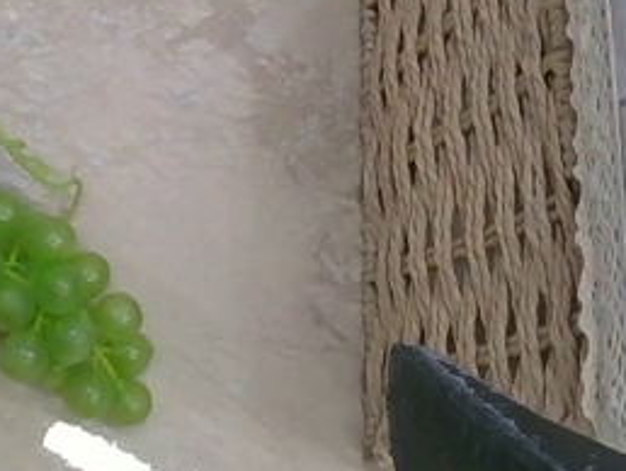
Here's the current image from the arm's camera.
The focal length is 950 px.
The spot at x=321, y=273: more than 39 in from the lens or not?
No.
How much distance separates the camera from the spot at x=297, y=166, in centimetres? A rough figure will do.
Estimated at 42 cm.
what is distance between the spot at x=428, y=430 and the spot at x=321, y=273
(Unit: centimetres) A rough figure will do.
About 28 cm apart.
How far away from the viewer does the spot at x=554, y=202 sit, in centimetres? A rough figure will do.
31 cm from the camera.
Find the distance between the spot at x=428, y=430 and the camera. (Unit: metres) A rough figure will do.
0.13 m or so.
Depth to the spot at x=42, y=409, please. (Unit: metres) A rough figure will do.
Estimated at 0.35 m.
